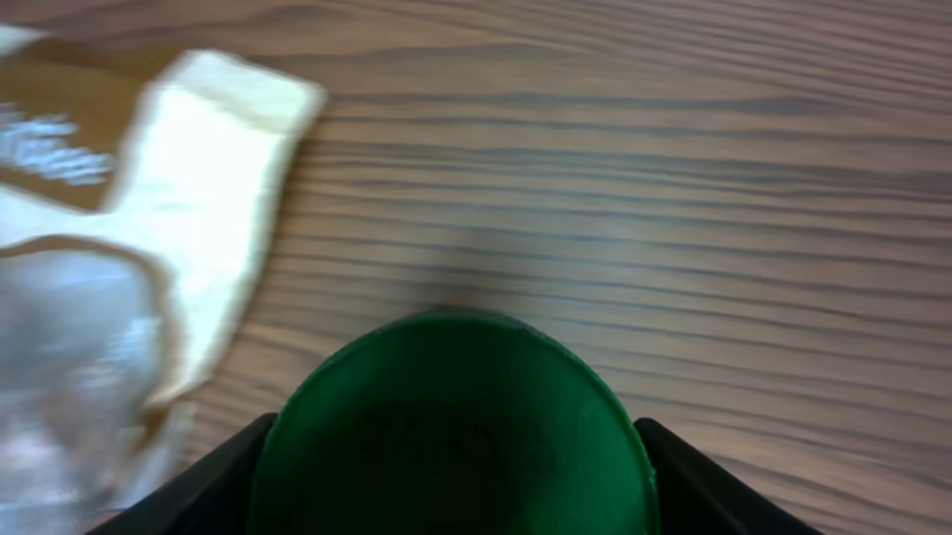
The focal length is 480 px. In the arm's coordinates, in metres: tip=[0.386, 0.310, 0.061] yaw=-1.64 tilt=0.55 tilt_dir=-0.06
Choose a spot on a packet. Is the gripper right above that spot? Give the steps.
Packet: at (150, 133)
Going straight down, the gripper lands at: (470, 442)
Gap right in the picture ~ -0.098 m
Gap up in the picture ~ 0.078 m
Picture right, in the arm's axes = (cos(yaw), sin(yaw)) = (cos(-1.64), sin(-1.64)) = (-0.069, -0.998)
Picture up, in the arm's axes = (-sin(yaw), cos(yaw)) = (0.998, -0.069)
Move = gap right * picture right + gap up * picture up = -0.098 * (-0.069, -0.998) + 0.078 * (0.998, -0.069) = (0.085, 0.092) m
Goal = tip + move = (0.386, 0.310) + (0.085, 0.092) = (0.471, 0.402) m
Distance to move = sqrt(0.085**2 + 0.092**2) = 0.125 m
Lined up (within 0.02 m)? 0.125 >= 0.02, so no
